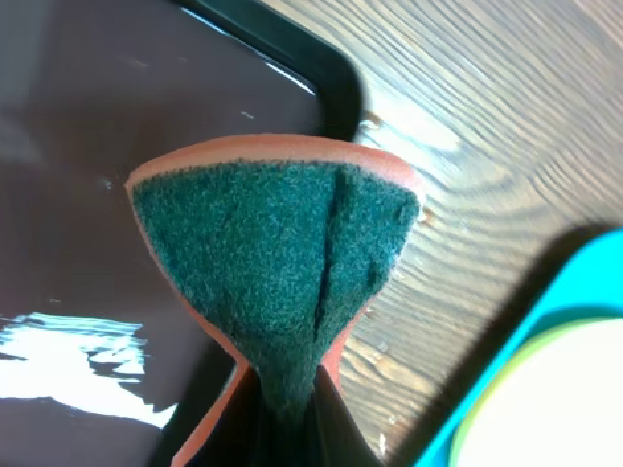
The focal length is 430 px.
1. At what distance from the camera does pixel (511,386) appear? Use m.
around 0.27 m
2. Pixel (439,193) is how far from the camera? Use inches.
around 9 in
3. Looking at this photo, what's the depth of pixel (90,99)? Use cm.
around 18 cm
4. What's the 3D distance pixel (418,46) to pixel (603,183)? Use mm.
around 142 mm
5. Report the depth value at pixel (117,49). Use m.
around 0.18 m
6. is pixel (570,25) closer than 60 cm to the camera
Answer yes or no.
yes
